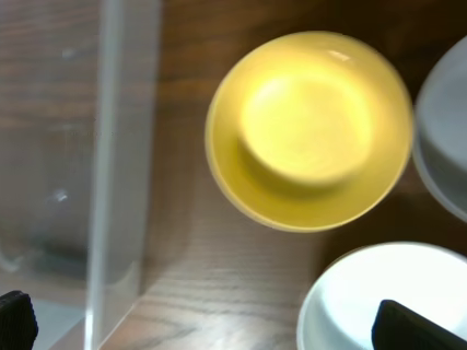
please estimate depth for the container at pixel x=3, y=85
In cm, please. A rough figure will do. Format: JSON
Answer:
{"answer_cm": 31}
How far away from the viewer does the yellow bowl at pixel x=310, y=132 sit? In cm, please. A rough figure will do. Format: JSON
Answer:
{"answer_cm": 25}
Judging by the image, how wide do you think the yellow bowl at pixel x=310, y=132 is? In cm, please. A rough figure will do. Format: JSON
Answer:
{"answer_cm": 12}
